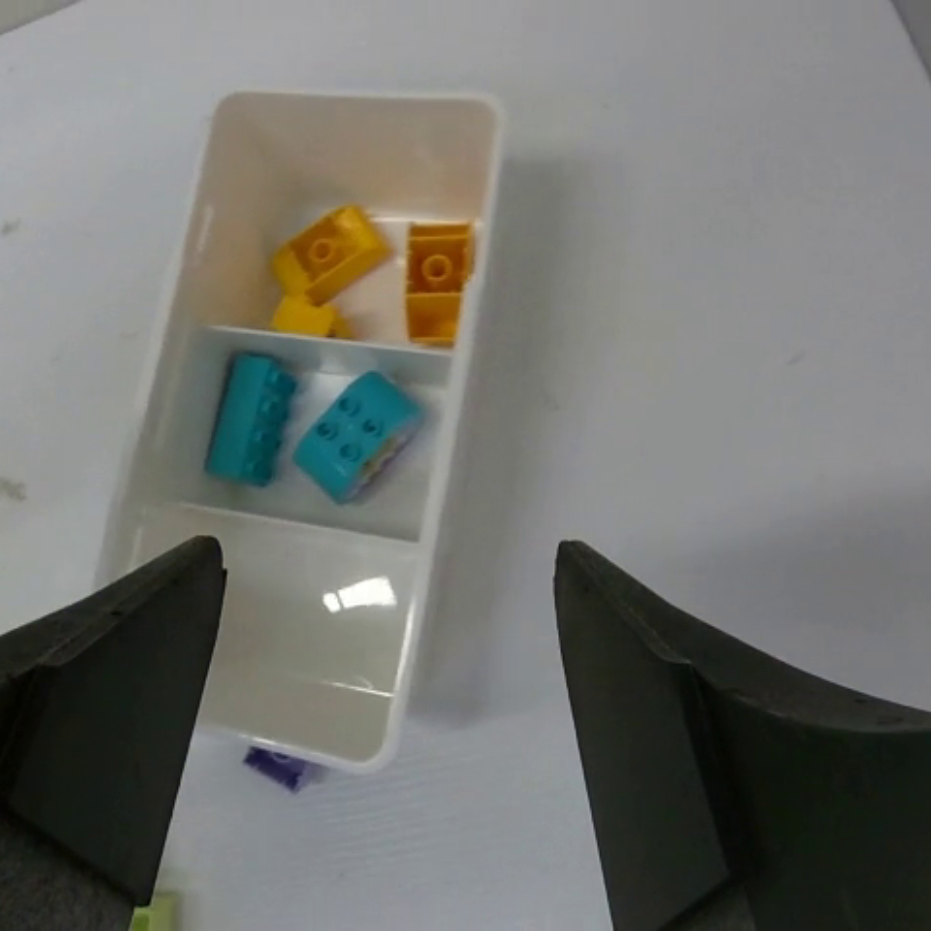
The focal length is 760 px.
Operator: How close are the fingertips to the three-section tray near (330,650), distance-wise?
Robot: Something like 255 mm.
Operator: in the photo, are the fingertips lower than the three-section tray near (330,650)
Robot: No.
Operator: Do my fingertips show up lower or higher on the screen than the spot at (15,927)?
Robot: In the image, the fingertips appear higher than the spot at (15,927).
